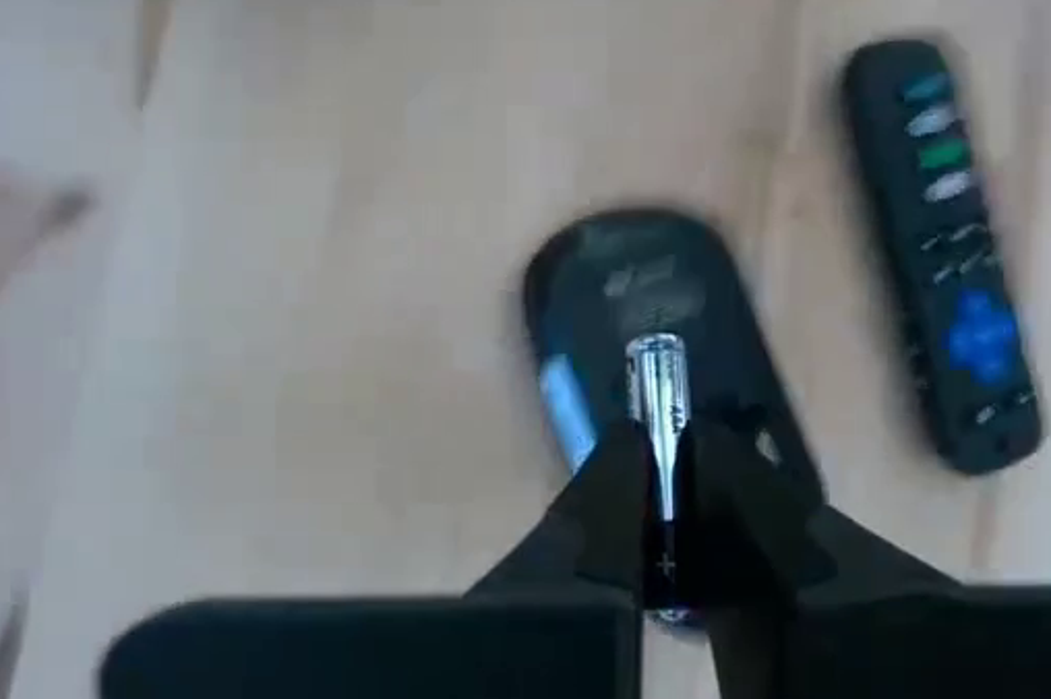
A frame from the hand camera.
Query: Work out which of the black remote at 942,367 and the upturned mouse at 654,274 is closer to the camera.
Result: the upturned mouse
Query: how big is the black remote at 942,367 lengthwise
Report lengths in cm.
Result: around 14.0 cm
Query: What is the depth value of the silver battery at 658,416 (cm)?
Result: around 9.8 cm
